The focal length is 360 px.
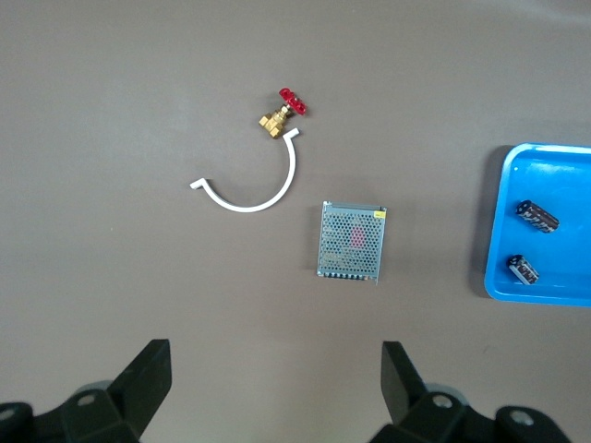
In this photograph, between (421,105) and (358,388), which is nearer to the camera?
(421,105)

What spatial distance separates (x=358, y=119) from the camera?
1.929 ft

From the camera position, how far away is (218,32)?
0.569 m

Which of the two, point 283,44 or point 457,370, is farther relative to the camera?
point 457,370

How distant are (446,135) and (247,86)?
33.8 cm

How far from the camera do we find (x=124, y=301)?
645 mm

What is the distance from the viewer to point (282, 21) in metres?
0.565

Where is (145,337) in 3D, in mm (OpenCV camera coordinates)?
(-282, 206, 656)

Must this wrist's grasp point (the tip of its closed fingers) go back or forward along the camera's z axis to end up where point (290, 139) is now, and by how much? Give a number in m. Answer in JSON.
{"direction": "forward", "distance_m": 0.409}

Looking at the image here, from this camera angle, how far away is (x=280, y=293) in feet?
2.092

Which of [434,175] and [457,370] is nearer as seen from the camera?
[434,175]

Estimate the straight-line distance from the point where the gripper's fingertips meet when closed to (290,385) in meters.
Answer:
0.555

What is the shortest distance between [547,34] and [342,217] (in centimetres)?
43.4

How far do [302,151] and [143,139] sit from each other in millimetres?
267

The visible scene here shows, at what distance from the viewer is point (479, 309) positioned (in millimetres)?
638

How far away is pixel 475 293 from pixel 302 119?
428 mm

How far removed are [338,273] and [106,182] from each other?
1.395 ft

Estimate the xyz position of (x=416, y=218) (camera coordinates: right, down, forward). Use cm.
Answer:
(20.3, -1.2, 61.3)

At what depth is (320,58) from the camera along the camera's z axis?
0.573 meters

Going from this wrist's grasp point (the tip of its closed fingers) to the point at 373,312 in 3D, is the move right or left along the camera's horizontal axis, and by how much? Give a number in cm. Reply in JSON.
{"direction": "right", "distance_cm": 14.5}

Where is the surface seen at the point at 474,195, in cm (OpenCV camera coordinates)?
(29.9, -5.2, 60.6)

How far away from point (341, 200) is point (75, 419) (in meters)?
0.539

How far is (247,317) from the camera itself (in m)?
0.646

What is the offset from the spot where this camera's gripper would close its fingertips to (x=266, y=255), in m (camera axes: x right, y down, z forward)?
(-0.046, -0.010, 0.463)

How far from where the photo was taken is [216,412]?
0.679 metres
